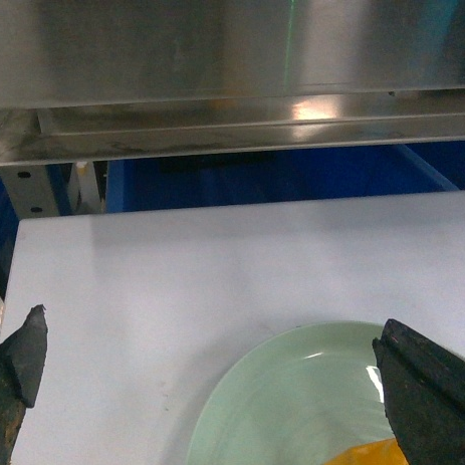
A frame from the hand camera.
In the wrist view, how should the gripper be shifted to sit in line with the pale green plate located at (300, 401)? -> 62 mm right, 113 mm down
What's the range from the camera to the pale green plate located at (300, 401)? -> roughly 222 mm
